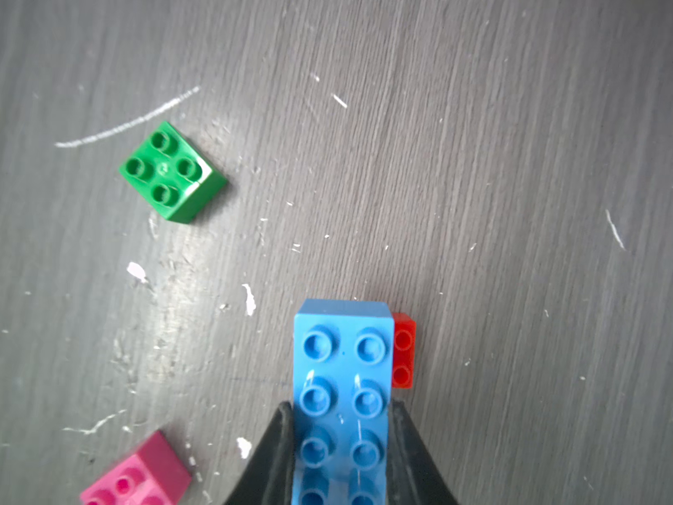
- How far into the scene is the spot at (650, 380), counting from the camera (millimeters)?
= 157
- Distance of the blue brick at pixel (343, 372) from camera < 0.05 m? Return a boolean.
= false
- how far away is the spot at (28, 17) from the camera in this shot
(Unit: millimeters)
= 154
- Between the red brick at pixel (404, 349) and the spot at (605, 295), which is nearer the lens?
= red brick at pixel (404, 349)
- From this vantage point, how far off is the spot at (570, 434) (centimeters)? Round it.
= 16
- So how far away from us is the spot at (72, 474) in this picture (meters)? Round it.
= 0.15
